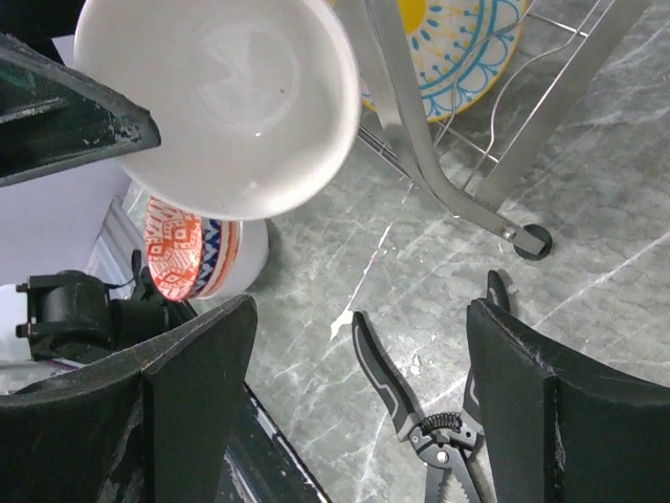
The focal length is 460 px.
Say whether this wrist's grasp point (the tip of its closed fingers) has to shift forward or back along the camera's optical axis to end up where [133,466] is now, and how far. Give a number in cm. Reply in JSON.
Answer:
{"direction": "back", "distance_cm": 6.9}

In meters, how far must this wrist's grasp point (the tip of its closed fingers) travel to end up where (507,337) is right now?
0.057

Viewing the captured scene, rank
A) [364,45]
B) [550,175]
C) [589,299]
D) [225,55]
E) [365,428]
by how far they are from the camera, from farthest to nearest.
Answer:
[365,428] > [550,175] > [589,299] > [225,55] > [364,45]

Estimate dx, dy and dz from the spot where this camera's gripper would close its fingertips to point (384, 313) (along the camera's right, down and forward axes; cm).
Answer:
(3.1, 3.2, 21.3)

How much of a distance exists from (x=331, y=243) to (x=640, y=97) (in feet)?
0.857

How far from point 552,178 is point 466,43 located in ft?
0.350

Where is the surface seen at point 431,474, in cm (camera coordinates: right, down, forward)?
(6.6, 15.2, 30.5)

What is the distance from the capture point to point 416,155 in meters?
0.166

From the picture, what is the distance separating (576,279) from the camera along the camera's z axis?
265mm

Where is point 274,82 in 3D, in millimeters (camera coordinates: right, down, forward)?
(-28, -79, 215)

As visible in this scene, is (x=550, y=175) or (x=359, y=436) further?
(x=359, y=436)

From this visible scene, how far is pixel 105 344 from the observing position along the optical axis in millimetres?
493

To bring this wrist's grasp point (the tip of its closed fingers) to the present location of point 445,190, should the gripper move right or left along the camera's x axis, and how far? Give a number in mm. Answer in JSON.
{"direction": "right", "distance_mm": 37}

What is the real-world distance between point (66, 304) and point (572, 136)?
1.571 feet

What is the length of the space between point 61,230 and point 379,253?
0.608 metres

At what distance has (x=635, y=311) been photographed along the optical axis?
0.787ft

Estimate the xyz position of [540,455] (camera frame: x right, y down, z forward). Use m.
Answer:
(0.037, 0.037, 0.079)

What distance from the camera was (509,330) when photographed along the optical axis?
105 millimetres

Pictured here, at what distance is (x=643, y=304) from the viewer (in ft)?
0.780

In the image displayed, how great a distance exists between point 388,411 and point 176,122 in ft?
0.786

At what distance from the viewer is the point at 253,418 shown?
0.450 m

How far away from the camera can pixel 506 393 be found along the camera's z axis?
0.330 feet

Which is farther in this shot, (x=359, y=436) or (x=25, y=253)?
(x=25, y=253)

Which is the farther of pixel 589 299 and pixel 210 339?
pixel 589 299

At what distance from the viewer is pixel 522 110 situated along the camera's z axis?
306 mm

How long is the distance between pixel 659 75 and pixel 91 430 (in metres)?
0.318

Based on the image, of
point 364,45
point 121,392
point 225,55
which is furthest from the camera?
point 225,55
